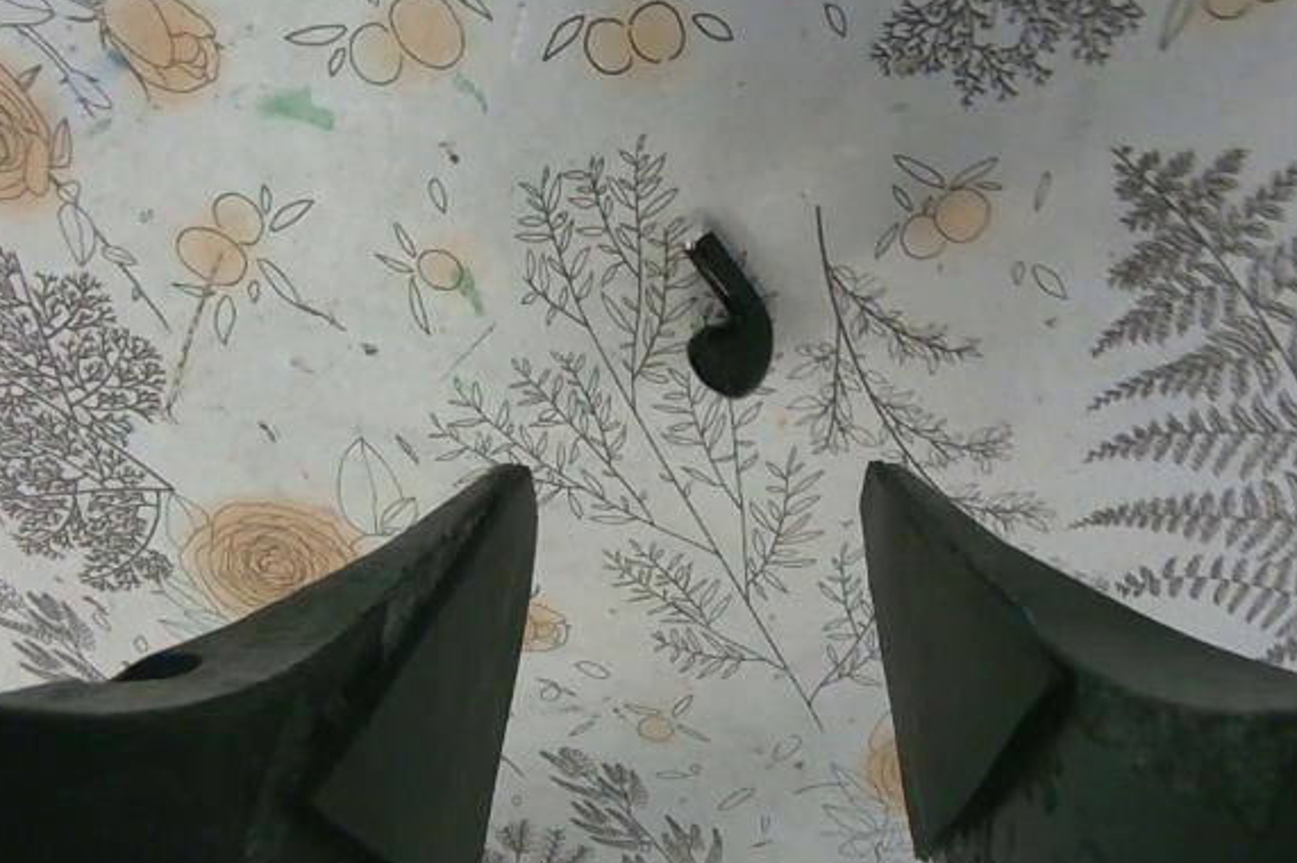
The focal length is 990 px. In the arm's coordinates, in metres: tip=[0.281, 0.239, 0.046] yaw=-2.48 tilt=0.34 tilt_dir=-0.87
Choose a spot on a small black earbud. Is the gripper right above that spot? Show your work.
Small black earbud: pixel (730, 350)
Where the gripper would land: (701, 357)
Gap right in the picture ≈ 0.006 m
Gap up in the picture ≈ 0.001 m
Picture right, in the arm's axes = (cos(yaw), sin(yaw)) = (cos(-2.48), sin(-2.48)) = (-0.789, -0.614)
Picture up, in the arm's axes = (-sin(yaw), cos(yaw)) = (0.614, -0.789)
Move = gap right × picture right + gap up × picture up = 0.006 × (-0.789, -0.614) + 0.001 × (0.614, -0.789) = (-0.004, -0.004) m
Goal = tip + move = (0.281, 0.239) + (-0.004, -0.004) = (0.277, 0.235) m
Distance to move = √((-0.004)² + (-0.004)²) = 0.006 m
Lined up (within 0.02 m)? 0.006 < 0.02, so yes
